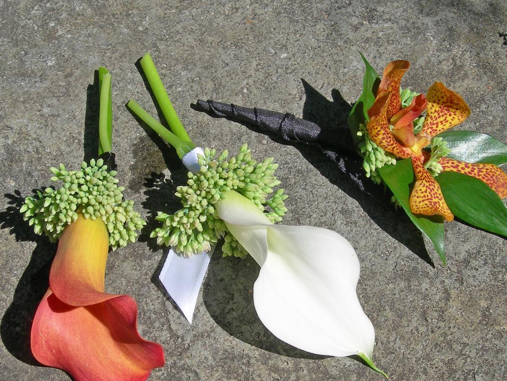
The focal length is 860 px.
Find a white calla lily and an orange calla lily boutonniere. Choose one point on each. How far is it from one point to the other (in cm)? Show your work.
White calla lily: at (303, 281), depth ≈ 30.6 cm
Orange calla lily boutonniere: at (79, 276), depth ≈ 30.2 cm
Gap in the image plane ≈ 7.9 cm
Depth gap = 30.6 − 30.2 = 0.4 cm
Straight-line distance = √(gap in the image plane² + depth gap²) = √(7.9² + 0.4²) = 7.9 cm
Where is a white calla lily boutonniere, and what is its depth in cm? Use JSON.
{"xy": [280, 250], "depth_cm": 30.6}
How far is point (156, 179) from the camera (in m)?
0.35
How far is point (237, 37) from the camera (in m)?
0.38
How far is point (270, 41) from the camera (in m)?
0.38
